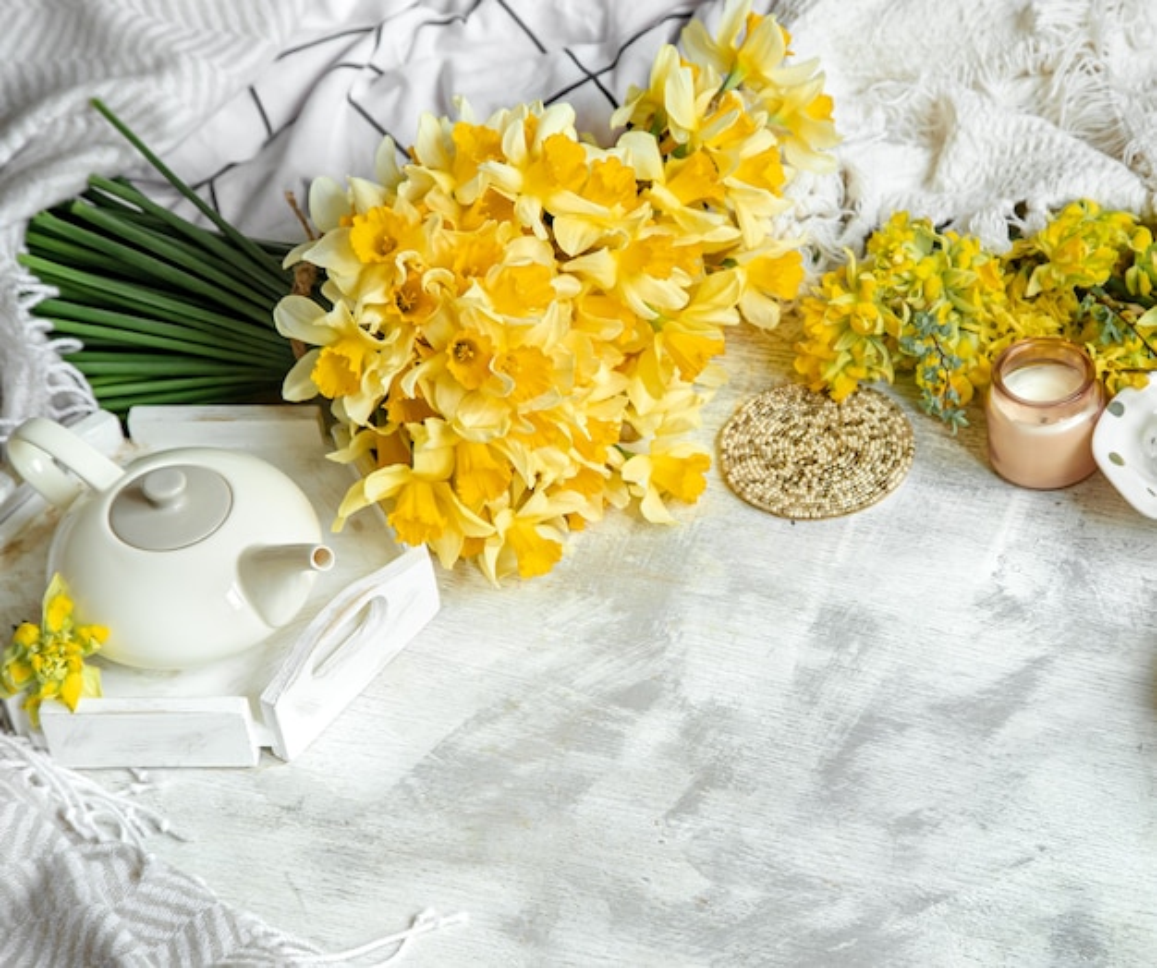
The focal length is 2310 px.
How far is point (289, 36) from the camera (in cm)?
142.2
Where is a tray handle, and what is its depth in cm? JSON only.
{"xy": [348, 649], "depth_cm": 125.8}
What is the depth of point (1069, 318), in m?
1.36
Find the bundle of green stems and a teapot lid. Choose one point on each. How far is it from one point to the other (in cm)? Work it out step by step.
Bundle of green stems: at (161, 294), depth ≈ 136.6 cm
Teapot lid: at (170, 507), depth ≈ 121.3 cm
Difference across the image ≈ 12.8 cm
Depth difference = 136.6 − 121.3 = 15.3 cm
Distance = √(difference across the image² + depth difference²) = √(12.8² + 15.3²) = 19.9 cm
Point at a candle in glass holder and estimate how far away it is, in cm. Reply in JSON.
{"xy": [1043, 412], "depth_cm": 129.7}
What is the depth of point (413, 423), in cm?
122.9
